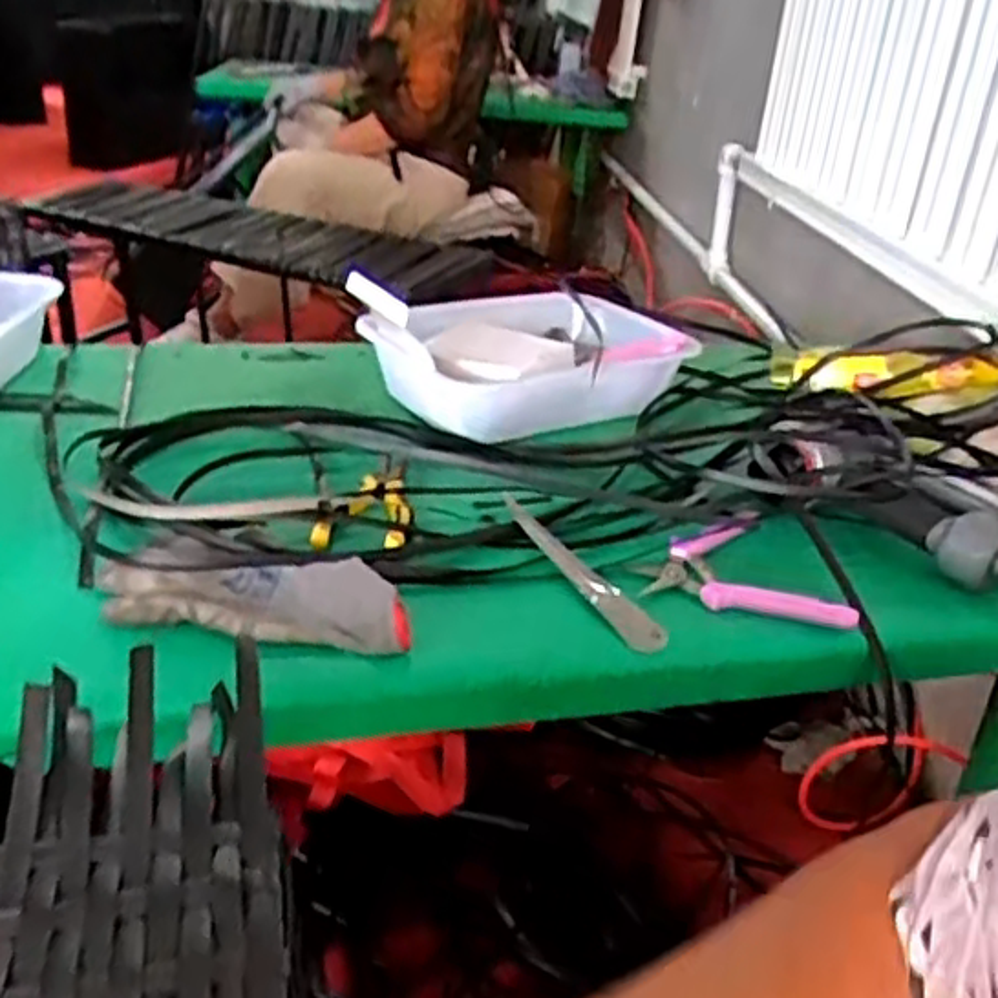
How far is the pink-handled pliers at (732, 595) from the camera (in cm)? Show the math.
Edge pixels: (643, 591), (860, 622)
Real size across the line of sight ≈ 14.9 cm
Size in pixels = √((860 - 643)² + (622 - 591)²) = 219 px
Focal length ≈ 1020 px
Distance from the camera = focal length · real size / size in pixels = 1020 · 14.9 / 219 = 69.4 cm
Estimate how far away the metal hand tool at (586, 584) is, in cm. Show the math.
Edge pixels: (506, 499), (659, 652)
Real size across the line of sight ≈ 14.6 cm
Size in pixels = √((659 - 506)² + (652 - 499)²) = 216 px
Distance from the camera = focal length · real size / size in pixels = 1020 · 14.6 / 216 = 68.9 cm
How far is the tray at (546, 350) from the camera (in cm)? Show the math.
Edge pixels: (356, 323), (701, 350)
Real size across the line of sight ≈ 31.3 cm
Size in pixels = √((701 - 356)² + (350 - 323)²) = 346 px
Distance from the camera = focal length · real size / size in pixels = 1020 · 31.3 / 346 = 92.3 cm
